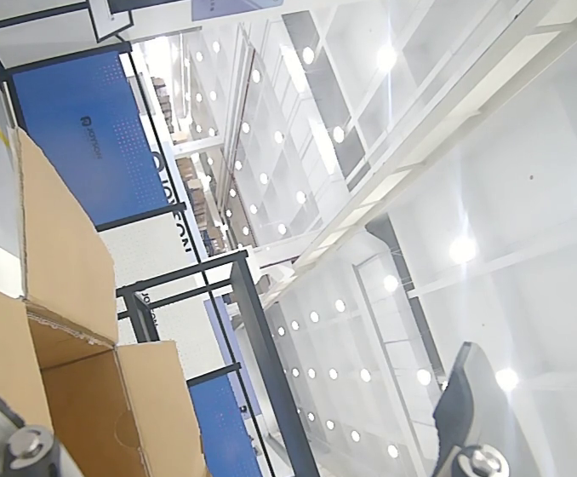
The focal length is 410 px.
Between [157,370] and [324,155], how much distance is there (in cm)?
597.2

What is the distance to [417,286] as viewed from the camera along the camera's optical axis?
20.355 feet

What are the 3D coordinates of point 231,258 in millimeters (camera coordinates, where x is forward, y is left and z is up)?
(1191, 164, -57)

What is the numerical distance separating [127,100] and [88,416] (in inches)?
137.17

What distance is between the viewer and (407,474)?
6.083 metres

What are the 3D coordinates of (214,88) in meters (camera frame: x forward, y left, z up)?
(6.374, 1.073, 2.139)

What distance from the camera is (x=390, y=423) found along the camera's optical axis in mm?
6441

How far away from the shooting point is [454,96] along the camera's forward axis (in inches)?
195.10

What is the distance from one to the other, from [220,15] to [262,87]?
2.971m

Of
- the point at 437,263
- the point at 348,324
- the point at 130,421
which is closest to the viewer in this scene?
the point at 130,421

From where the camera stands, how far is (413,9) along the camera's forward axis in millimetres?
5089

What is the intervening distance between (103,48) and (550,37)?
437.0cm

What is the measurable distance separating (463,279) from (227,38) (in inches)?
178.47

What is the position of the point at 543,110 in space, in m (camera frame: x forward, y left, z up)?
(4.825, -2.740, 1.361)

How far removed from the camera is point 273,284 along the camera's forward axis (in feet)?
23.169

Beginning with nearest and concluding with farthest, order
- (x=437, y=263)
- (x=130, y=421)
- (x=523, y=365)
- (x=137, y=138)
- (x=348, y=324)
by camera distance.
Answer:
(x=130, y=421)
(x=137, y=138)
(x=523, y=365)
(x=437, y=263)
(x=348, y=324)

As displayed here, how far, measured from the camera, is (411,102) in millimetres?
5409

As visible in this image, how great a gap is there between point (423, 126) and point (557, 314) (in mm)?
2709

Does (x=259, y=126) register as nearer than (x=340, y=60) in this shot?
No

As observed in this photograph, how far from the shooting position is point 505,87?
5.036 m

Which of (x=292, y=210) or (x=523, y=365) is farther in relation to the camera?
(x=292, y=210)

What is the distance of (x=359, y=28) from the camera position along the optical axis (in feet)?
18.236

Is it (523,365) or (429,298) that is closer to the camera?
(523,365)
